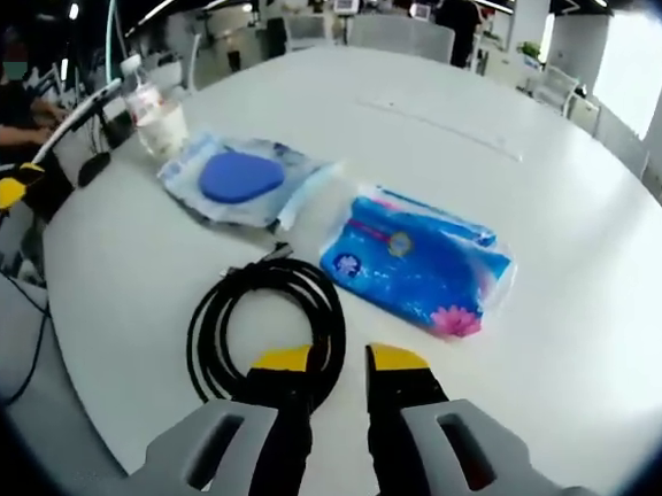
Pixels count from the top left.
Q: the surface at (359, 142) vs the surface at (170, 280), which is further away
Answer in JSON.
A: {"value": "surface at (359, 142)"}
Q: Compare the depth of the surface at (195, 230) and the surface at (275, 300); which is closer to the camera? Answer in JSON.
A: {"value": "surface at (275, 300)"}
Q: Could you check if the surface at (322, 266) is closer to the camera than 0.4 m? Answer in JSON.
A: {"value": true}
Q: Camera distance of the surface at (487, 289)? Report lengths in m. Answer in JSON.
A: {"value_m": 0.148}
